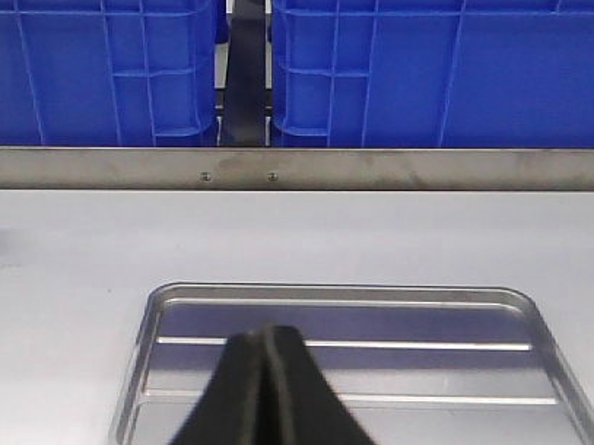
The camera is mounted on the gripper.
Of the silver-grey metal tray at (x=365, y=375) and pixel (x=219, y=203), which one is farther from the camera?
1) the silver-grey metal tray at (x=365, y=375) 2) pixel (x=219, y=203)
2) pixel (x=219, y=203)
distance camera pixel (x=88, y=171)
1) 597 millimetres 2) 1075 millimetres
1) 597 millimetres
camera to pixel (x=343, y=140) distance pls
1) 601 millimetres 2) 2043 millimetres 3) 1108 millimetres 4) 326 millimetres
1) 601 millimetres
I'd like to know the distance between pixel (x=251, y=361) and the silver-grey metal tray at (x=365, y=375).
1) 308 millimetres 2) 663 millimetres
1) 308 millimetres
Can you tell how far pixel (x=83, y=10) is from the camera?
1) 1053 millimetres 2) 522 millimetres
2) 522 millimetres
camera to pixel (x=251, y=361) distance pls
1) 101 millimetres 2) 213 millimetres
1) 101 millimetres
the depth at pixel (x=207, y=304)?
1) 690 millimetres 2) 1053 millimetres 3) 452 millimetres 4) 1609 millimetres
3) 452 millimetres
